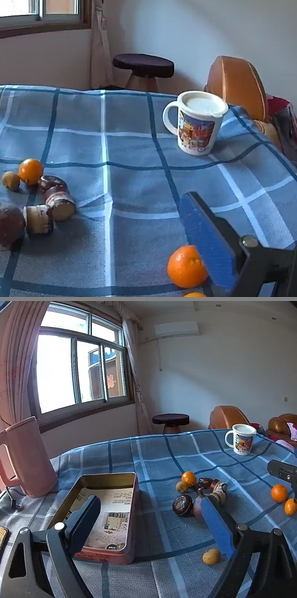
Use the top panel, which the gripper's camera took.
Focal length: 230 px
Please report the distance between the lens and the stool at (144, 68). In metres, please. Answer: 2.048 metres
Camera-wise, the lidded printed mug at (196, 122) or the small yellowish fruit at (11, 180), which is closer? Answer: the small yellowish fruit
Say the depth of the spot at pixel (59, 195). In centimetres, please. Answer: 24.9 centimetres
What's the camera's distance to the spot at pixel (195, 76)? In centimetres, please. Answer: 246.3 centimetres
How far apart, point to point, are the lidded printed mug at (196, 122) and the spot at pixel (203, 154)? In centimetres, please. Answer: 7.9 centimetres
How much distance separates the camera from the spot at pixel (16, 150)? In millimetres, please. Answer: 345 millimetres
